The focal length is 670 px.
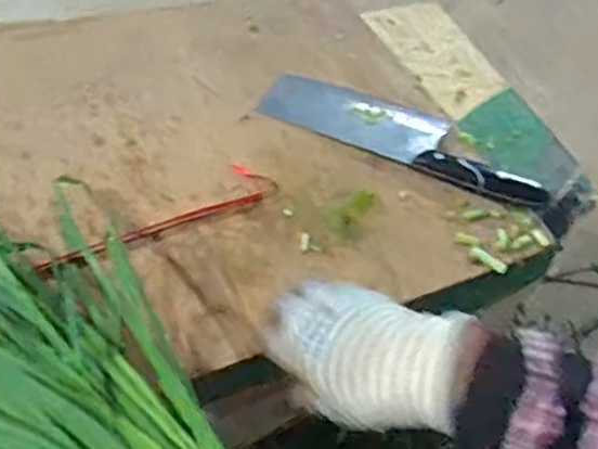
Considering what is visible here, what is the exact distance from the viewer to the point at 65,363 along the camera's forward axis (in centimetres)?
39.7

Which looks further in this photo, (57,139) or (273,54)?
(273,54)

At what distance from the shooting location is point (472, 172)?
0.61 metres

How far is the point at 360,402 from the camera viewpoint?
38.8cm

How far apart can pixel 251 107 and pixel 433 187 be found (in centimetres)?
19.4

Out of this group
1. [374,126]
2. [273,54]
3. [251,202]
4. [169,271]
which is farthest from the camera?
[273,54]

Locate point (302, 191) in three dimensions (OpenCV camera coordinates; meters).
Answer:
(0.003, -0.029, 0.600)

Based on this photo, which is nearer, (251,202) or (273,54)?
(251,202)

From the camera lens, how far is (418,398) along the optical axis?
363 millimetres

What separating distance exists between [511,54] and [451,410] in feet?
4.10

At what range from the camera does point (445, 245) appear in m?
0.58

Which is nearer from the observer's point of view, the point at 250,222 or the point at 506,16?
the point at 250,222

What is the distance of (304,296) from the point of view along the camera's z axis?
443 millimetres

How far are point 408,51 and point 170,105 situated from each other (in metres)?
0.29

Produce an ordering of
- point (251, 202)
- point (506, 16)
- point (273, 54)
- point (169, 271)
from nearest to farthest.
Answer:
point (169, 271) → point (251, 202) → point (273, 54) → point (506, 16)

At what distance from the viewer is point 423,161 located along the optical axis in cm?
63.0

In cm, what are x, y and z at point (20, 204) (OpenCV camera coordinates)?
(-23.6, -1.7, 56.0)

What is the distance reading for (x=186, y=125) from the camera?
25.12 inches

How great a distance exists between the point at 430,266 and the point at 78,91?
377 mm

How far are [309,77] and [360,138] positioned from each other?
10.4cm

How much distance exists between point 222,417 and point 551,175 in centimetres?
39.1

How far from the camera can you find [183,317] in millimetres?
508

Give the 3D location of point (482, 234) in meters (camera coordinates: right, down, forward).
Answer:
(0.157, 0.009, 0.585)
